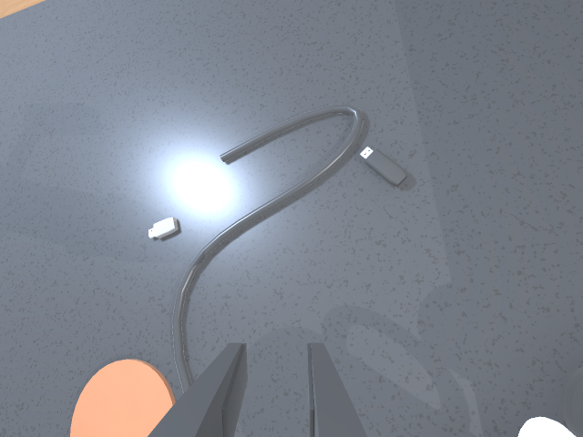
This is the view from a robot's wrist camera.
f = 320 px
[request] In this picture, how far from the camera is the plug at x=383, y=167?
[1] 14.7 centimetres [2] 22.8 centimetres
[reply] 2
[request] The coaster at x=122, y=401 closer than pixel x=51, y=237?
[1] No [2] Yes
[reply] 2
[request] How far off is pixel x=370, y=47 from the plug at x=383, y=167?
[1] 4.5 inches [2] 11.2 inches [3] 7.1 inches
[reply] 1
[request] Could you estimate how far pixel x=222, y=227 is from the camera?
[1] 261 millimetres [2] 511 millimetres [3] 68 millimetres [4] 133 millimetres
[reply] 1
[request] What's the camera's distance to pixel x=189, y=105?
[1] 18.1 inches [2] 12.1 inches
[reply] 2
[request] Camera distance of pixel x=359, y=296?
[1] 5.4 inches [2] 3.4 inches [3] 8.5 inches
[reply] 3
